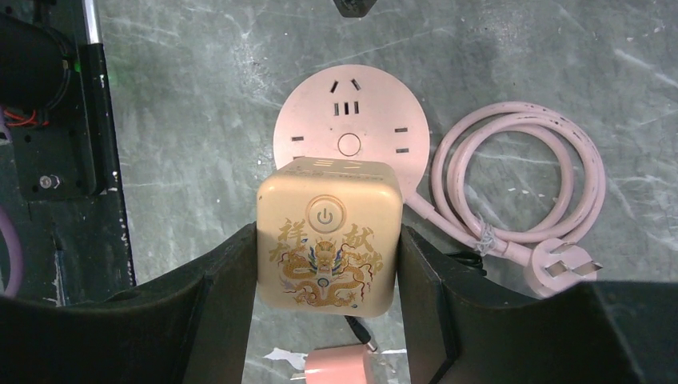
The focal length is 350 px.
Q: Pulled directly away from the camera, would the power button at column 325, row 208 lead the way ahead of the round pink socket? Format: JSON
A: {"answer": "no"}
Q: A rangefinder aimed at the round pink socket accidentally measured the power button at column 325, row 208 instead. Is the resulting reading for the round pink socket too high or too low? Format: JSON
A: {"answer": "too low"}
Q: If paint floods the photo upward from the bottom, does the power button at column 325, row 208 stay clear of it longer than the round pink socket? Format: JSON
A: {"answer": "no"}
